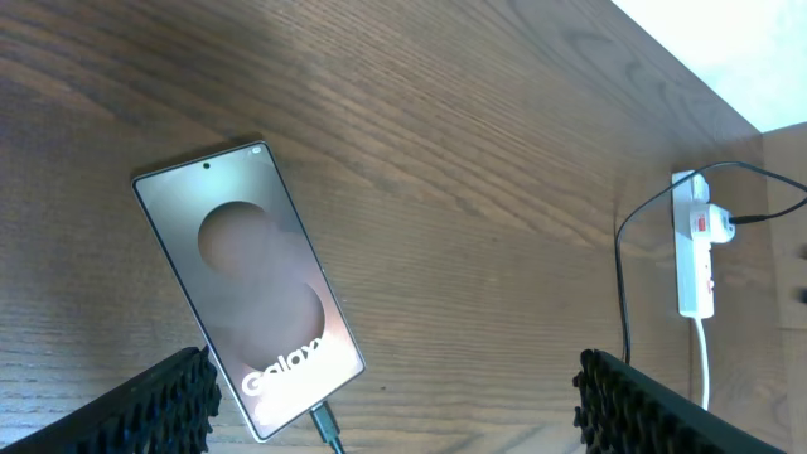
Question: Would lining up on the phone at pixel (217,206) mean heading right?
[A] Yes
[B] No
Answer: B

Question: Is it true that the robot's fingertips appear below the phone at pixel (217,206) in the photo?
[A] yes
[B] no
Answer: A

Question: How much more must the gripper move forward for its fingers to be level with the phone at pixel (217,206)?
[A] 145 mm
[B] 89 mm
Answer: A

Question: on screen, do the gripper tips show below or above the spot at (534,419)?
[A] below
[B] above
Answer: B

